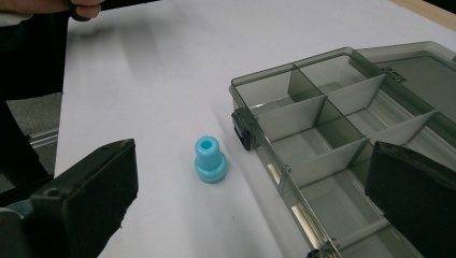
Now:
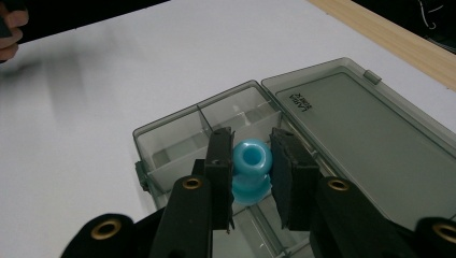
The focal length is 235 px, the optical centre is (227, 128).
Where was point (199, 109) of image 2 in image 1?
[296, 68]
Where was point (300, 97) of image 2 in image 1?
[392, 70]
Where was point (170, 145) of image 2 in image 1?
[255, 106]
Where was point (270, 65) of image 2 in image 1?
[347, 45]
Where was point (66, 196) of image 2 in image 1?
[151, 142]
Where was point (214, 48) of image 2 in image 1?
[287, 28]
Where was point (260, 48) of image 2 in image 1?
[335, 31]
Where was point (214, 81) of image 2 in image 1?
[291, 55]
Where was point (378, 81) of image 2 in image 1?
out of view
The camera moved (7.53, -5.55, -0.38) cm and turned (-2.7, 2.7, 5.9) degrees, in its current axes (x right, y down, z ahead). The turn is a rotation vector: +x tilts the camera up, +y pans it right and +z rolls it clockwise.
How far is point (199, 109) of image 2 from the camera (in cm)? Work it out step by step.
Same point in image 1: (296, 68)
Lens distortion: small
With the camera's turn undone = (296, 68) rotated by (2.7, -2.7, -5.9) degrees = (278, 51)
Parallax in x = 278 − 199 = 79 px
Pixels from centre = 278 − 227 = 51 px
Depth = (focal length × move right − pixels from centre × move ahead) ÷ parallax = (235 × 7.53 − 51 × (-0.38)) ÷ 79 = (1769.55 − (-19.38)) ÷ 79 = 1788.93 ÷ 79 = 22.6 cm
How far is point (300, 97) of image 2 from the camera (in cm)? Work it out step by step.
Same point in image 1: (392, 70)
Lens distortion: small
With the camera's turn undone = (392, 70) rotated by (2.7, -2.7, -5.9) degrees = (371, 44)
Parallax in x = 371 − 300 = 71 px
Pixels from centre = 371 − 227 = 144 px
Depth = (focal length × move right − pixels from centre × move ahead) ÷ parallax = (235 × 7.53 − 144 × (-0.38)) ÷ 71 = (1769.55 − (-54.72)) ÷ 71 = 1824.27 ÷ 71 = 25.7 cm
